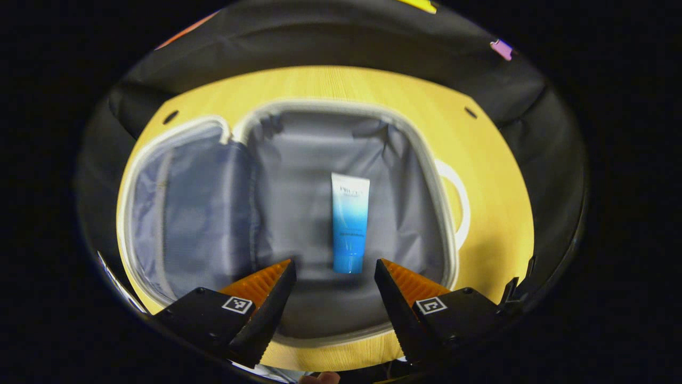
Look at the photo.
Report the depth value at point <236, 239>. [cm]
about 12.0 centimetres

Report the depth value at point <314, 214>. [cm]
about 19.1 centimetres

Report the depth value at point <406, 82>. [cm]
about 34.5 centimetres

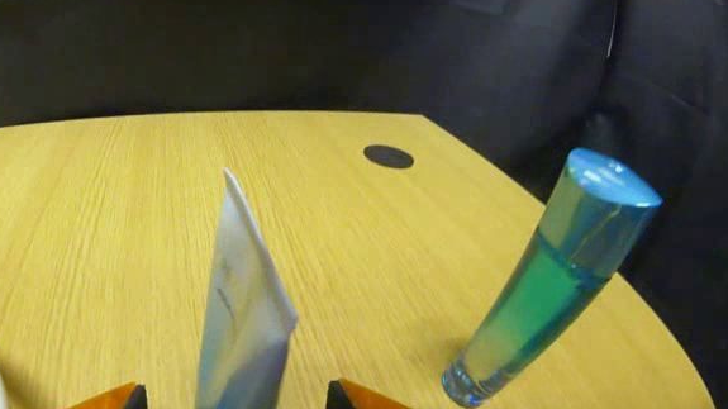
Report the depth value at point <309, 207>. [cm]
about 30.4 centimetres

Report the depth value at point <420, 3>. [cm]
about 46.2 centimetres

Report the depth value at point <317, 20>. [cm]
about 42.9 centimetres

